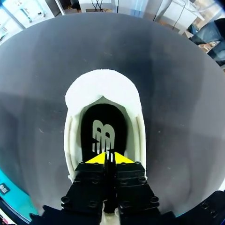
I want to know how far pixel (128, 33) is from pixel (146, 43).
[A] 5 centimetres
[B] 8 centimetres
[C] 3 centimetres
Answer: [A] 5 centimetres
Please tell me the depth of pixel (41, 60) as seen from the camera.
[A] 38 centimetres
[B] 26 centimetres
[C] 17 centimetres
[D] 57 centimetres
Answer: [C] 17 centimetres
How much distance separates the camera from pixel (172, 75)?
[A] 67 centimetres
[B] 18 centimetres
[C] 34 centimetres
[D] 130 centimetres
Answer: [B] 18 centimetres
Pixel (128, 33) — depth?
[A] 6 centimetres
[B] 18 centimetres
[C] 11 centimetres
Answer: [B] 18 centimetres
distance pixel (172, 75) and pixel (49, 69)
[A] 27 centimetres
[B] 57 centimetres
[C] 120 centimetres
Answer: [A] 27 centimetres
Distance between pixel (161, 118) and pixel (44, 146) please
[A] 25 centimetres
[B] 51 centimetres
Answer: [A] 25 centimetres
